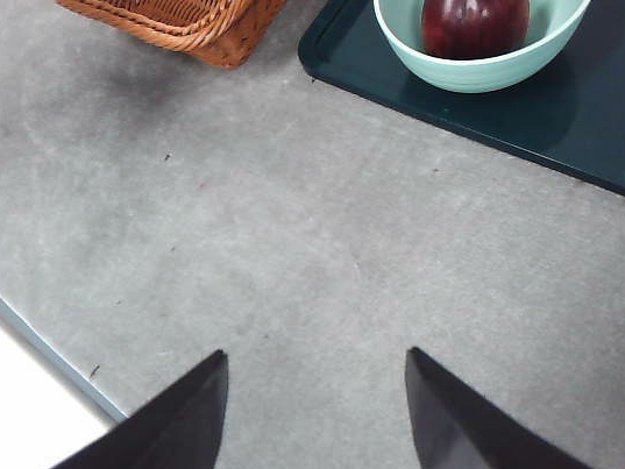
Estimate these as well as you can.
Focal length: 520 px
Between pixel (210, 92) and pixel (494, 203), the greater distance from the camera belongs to pixel (210, 92).
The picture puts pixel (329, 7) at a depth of forty centimetres.
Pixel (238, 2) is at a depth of thirty-four centimetres.
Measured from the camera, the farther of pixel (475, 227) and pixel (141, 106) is pixel (141, 106).
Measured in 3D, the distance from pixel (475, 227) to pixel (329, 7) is twenty-one centimetres.
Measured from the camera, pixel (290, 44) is forty centimetres away.
